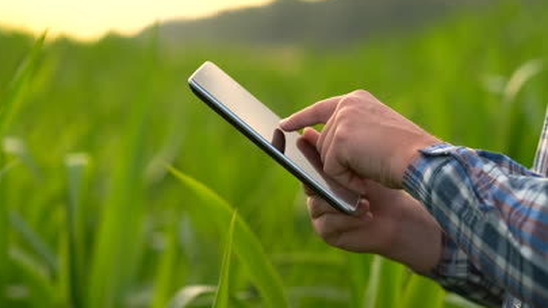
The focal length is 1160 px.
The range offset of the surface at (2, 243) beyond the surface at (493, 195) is 0.49 m.
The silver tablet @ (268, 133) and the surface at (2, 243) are 0.46 m apart.
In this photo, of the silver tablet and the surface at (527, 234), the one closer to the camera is the surface at (527, 234).
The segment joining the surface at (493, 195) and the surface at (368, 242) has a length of 0.34 m.
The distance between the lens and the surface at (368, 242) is 1.39 m.
